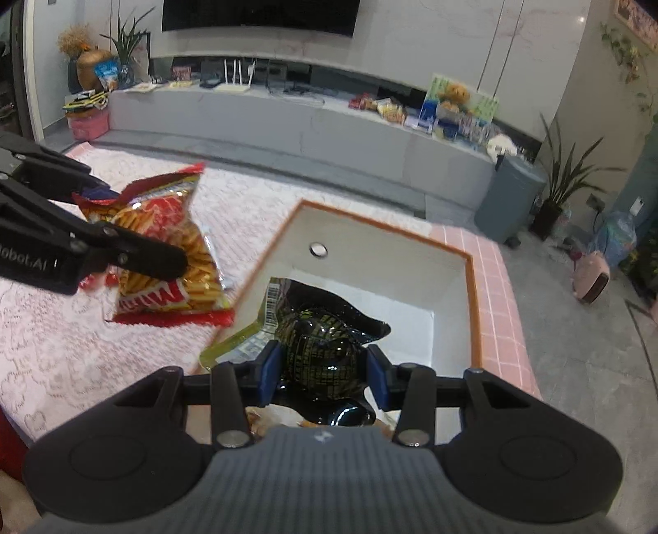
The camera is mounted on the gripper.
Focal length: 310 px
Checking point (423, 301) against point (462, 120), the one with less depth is point (423, 301).
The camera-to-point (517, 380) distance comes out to 34.5 centimetres.
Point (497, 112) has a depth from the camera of 129.4 centimetres.
